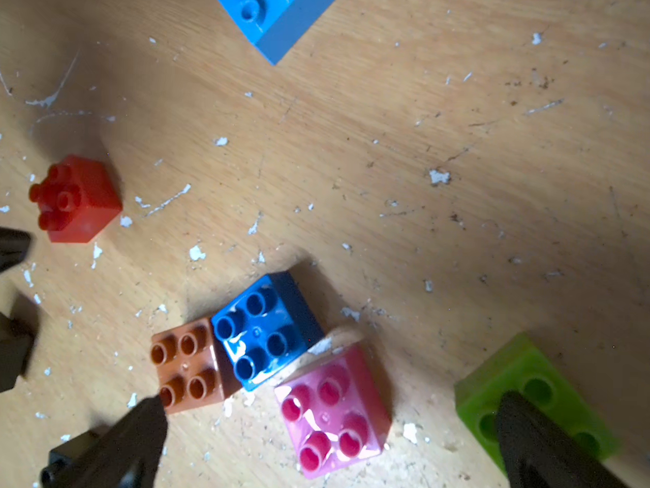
Input: Would pushing the pink brick @ (331,409) to the right, as seen from the camera, move it toward the orange brick @ (187,366)?
Output: no
Input: To measure how far the small red lego brick @ (75,198) is from the gripper, holding the tape's zero end at the gripper, which way would the tape run as seen from the camera, left or right?
Output: left
Input: False or true: from the camera, it is false that the pink brick @ (331,409) is right of the small red lego brick @ (75,198)?
Output: false
Input: For a person standing where the camera is and facing the same way, which hand, right or left, is nearer to the orange brick @ (187,366)?
Output: left
